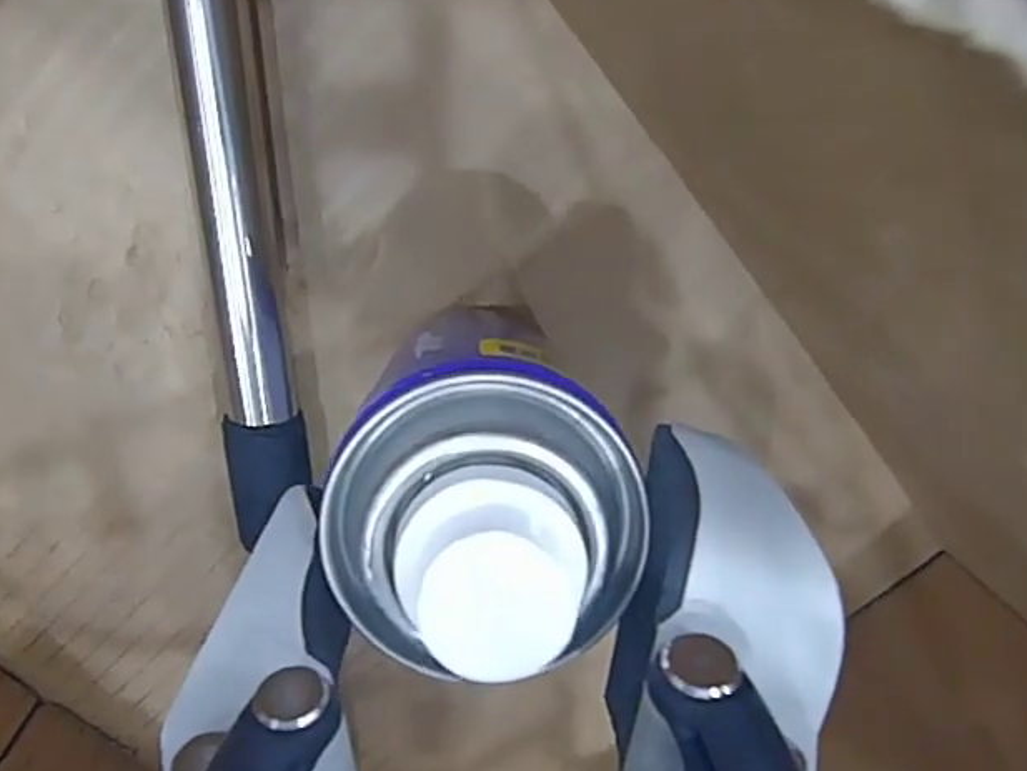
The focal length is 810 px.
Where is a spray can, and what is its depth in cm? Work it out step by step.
Pixel: (480, 497)
Endpoints: (349, 618), (602, 406)
Size in the image = sqrt((602 - 349)^2 + (618 - 406)^2) = 330 px
Actual size ≈ 4.0 cm
Depth = focal length * actual size / size in the image = 810 * 4.0 / 330 = 9.8 cm
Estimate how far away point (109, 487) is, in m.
0.200
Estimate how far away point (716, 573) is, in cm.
9.4
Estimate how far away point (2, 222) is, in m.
0.172
